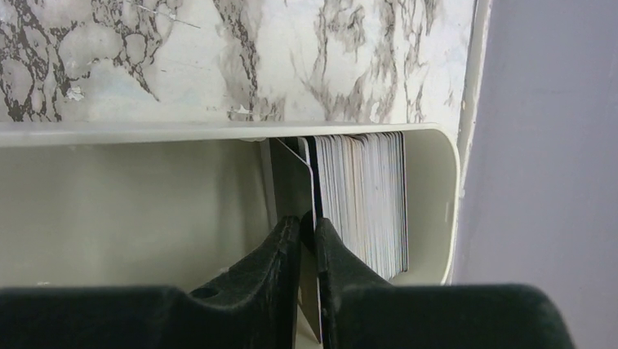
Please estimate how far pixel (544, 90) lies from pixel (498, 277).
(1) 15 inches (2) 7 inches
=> (2)
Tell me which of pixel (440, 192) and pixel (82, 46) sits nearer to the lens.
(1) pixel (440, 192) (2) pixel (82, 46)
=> (2)
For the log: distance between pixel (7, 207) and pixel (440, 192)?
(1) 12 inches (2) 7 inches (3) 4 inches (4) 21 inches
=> (2)
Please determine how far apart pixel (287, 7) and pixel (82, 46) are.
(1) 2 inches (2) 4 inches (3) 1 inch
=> (2)
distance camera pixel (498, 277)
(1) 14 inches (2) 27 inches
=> (1)
